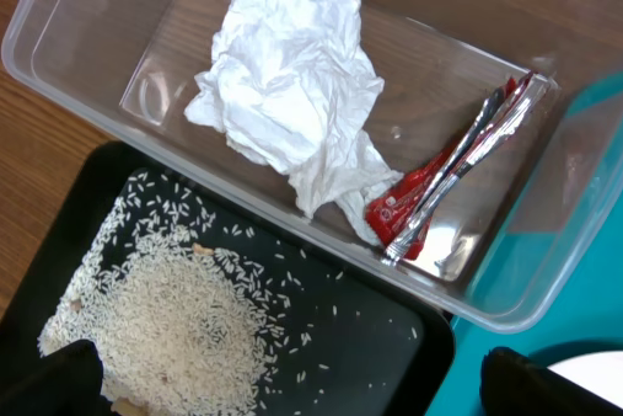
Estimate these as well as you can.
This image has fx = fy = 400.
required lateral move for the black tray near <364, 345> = right
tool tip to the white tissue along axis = 8 inches
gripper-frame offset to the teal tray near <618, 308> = 8 inches right, 4 inches down, 5 inches forward
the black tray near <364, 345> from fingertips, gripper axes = 2 inches right, 5 inches down, 6 inches forward
